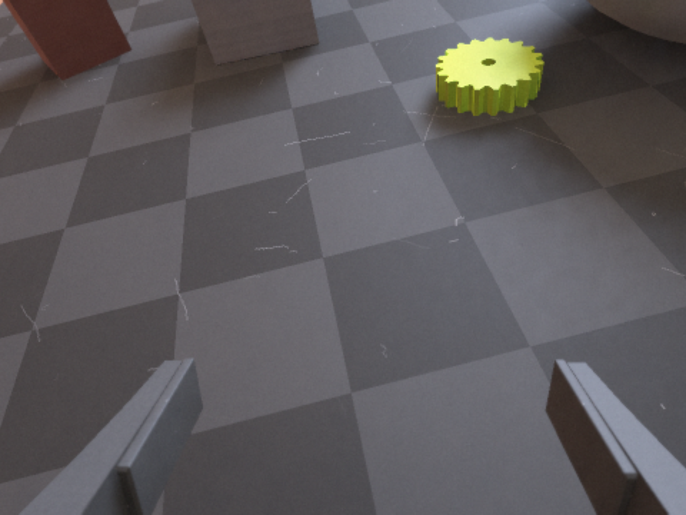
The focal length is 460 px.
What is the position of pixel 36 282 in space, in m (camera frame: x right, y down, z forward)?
(-0.114, 0.009, 0.175)

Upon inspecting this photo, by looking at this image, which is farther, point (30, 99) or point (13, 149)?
point (30, 99)

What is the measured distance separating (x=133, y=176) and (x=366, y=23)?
0.166 meters

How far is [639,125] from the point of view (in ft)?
0.583

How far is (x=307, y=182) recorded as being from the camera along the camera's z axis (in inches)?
7.39

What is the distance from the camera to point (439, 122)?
0.200 meters

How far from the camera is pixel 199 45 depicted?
0.296m

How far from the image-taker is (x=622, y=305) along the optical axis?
0.128m

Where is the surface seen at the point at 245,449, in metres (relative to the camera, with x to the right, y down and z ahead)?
(-0.025, 0.050, 0.120)

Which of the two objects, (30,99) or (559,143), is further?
(30,99)

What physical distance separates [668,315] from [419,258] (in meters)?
0.072

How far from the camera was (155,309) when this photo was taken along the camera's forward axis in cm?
15.6

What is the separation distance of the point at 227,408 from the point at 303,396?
21 millimetres

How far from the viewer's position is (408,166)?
184 mm

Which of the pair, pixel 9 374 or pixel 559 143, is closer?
pixel 9 374

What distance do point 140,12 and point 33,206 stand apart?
0.723 ft

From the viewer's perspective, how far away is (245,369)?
5.33 inches
